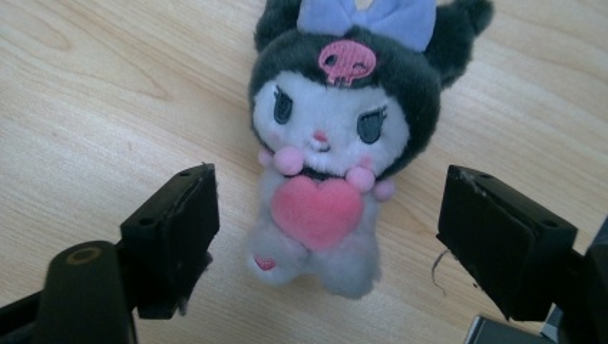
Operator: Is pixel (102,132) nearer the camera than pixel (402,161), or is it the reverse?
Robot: Pixel (402,161).
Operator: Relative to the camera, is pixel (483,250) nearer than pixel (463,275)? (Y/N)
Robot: Y.
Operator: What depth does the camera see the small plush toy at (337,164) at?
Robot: 10.8 centimeters.
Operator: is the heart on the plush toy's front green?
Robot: no, the heart is pink.
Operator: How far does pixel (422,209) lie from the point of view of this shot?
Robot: 15.6 centimeters.
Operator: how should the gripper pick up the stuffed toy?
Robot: close gently around the sides of its body, since it's soft and will squash easily.
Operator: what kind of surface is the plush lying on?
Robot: it's lying on a light surface with a wood grain pattern.
